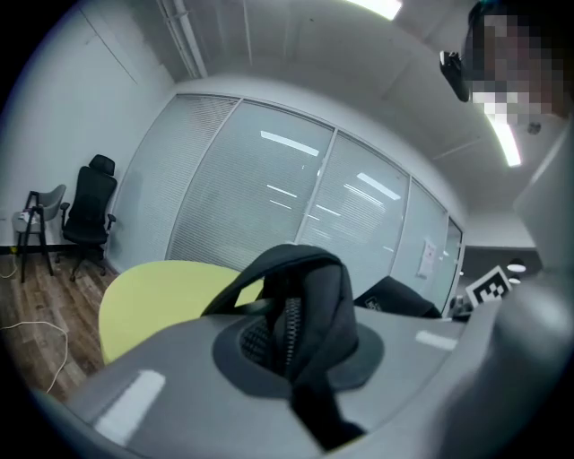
Query: How far from the camera would you say the surface at column 236, row 167 is (cm)?
Result: The surface at column 236, row 167 sits about 110.5 cm away.
Query: Let me know whether the surface at column 277, row 112 is farther from the camera than 60 cm.
Result: Yes
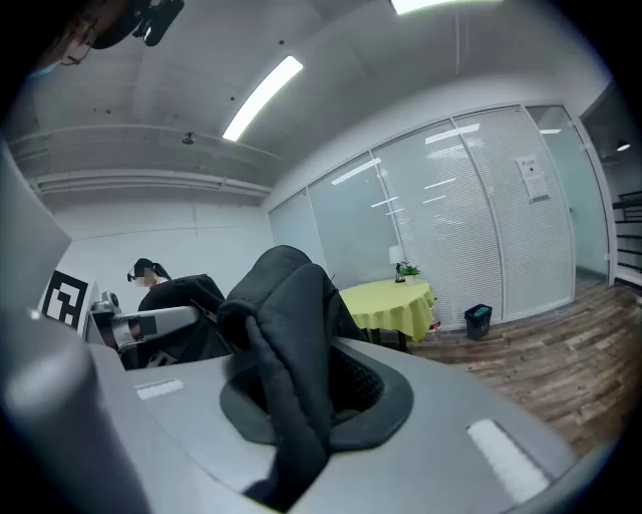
Query: How far from the camera would you say the surface at column 441, row 186 is (cm)?
Result: The surface at column 441, row 186 sits about 132.1 cm away.
Query: Let me know whether the surface at column 452, row 299 is farther from the camera than 70 cm.
Result: Yes
